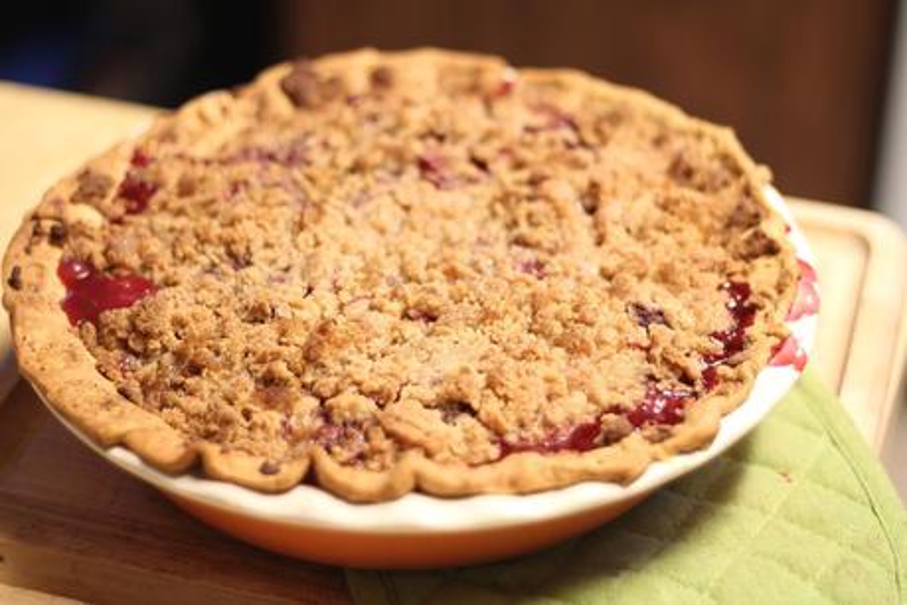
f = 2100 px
**Question:** the depth at the white ceramic pie dish? A rough figure will do.
**Answer:** 669 millimeters

